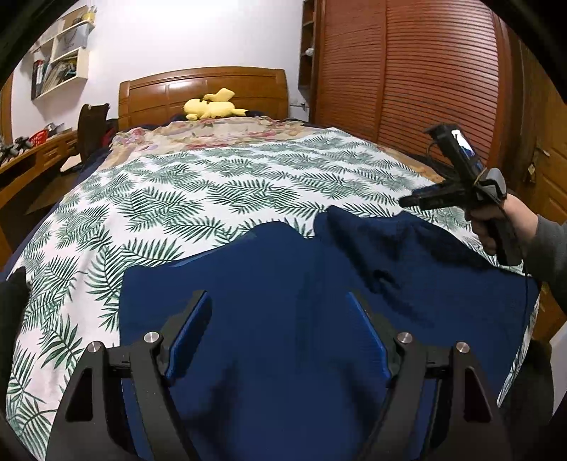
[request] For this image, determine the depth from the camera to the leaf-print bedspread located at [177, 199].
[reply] 418 mm
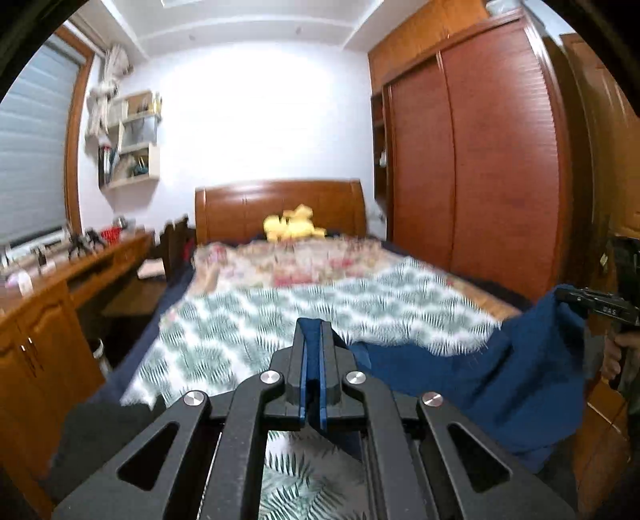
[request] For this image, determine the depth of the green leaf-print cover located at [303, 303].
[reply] 949 mm
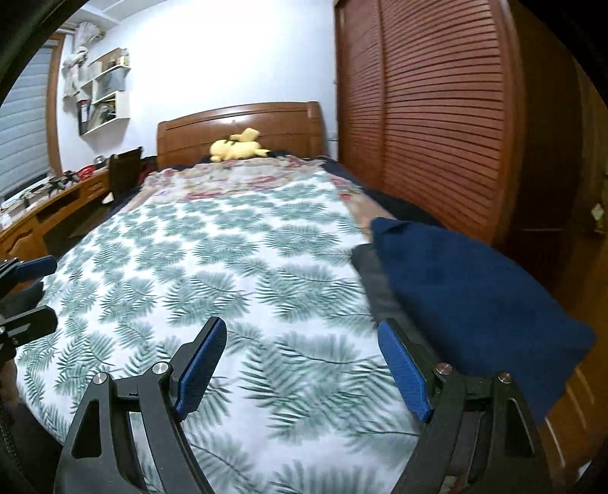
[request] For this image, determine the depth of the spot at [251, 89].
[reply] 1553 mm
